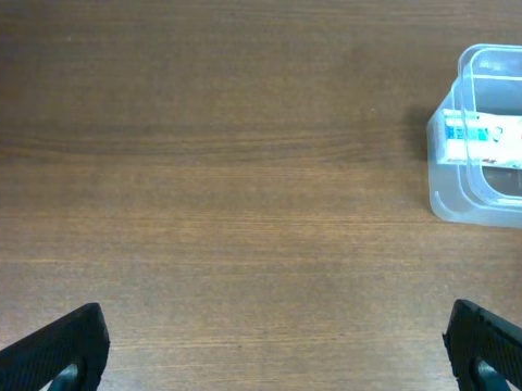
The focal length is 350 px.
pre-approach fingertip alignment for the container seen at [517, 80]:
right 20.6 cm; up 2.9 cm
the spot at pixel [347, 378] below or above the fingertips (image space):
below
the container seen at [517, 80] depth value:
30.3 cm
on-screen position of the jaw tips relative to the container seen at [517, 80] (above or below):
below
